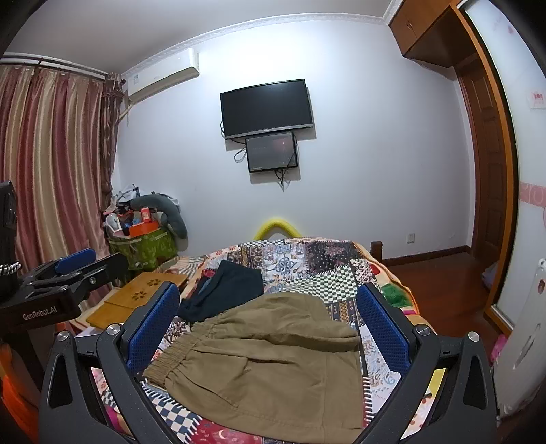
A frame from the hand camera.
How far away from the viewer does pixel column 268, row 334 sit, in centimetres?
41.1 cm
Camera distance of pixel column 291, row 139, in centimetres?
154.7 cm
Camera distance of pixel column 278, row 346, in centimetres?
39.8 cm
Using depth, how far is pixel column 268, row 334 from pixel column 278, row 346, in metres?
0.034 m
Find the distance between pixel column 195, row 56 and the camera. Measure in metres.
1.441 m
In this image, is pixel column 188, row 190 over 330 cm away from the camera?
no
